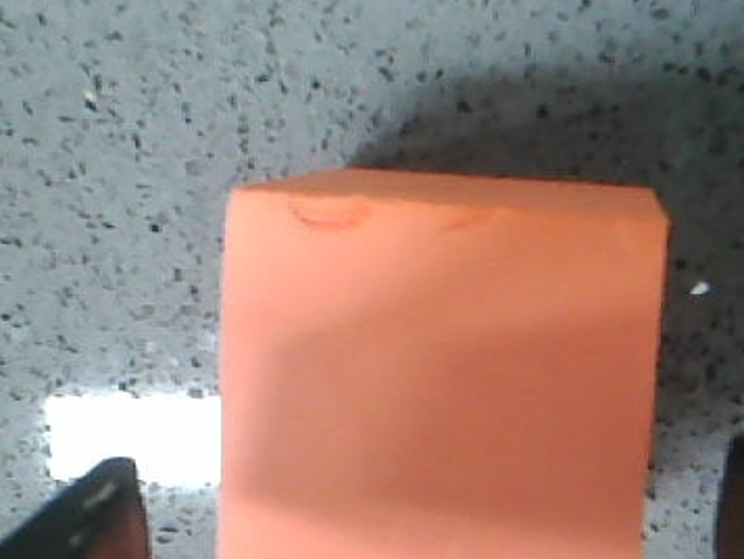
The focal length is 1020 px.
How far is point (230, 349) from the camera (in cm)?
14.4
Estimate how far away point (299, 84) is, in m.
0.199
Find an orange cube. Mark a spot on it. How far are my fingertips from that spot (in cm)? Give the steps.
Where the fingertips would meet: pixel (455, 527), depth ≈ 11.7 cm
Orange cube: pixel (442, 336), depth ≈ 13.9 cm
Forward = object depth - fingertip depth = 13.9 - 11.7 = 2.2 cm
Right of the fingertips ≈ -0.1 cm
Down from the fingertips ≈ -2.0 cm
Total distance = sqrt(forward^2 + right^2 + down^2) = sqrt(2.2^2 + (-0.1)^2 + (-2.0)^2) = 3.0 cm
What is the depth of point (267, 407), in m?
0.143
